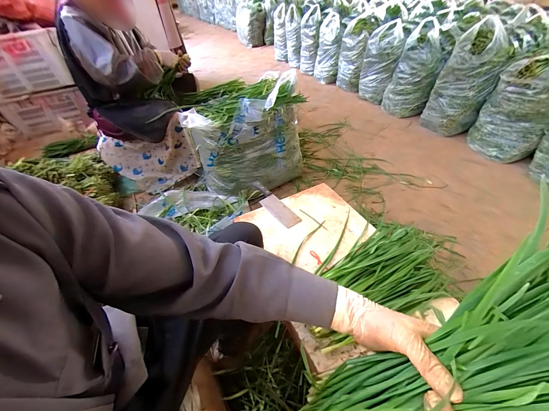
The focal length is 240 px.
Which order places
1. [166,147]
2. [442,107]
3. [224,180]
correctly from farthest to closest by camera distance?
[442,107] → [166,147] → [224,180]

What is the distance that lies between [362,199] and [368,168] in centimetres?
31.3

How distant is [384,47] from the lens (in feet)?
6.58

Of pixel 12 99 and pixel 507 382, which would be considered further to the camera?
pixel 12 99

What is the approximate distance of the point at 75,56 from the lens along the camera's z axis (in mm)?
1047

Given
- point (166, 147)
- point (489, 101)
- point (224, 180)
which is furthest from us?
point (489, 101)

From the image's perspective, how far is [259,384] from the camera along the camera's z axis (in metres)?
0.73

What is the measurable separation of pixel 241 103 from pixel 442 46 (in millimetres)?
1630

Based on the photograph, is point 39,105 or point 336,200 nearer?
point 336,200

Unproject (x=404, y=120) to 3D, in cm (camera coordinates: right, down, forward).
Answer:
(109.1, -71.3, 197.4)

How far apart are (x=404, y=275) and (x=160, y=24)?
2007mm

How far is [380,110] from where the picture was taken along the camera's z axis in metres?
2.14

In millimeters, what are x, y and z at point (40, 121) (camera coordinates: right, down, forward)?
(-1849, -670, 1881)

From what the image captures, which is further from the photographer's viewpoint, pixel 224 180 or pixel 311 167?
pixel 311 167

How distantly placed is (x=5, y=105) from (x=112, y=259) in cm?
254.9

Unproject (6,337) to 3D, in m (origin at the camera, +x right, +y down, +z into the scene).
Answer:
(-0.202, 0.100, 0.179)

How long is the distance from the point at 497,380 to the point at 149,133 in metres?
1.44

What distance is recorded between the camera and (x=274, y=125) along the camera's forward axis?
1097mm

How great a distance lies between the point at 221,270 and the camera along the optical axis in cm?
33.6

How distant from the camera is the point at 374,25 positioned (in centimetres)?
208.8

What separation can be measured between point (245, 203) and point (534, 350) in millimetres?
979

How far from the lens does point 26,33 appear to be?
1570 mm

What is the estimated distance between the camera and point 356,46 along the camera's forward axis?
2228mm
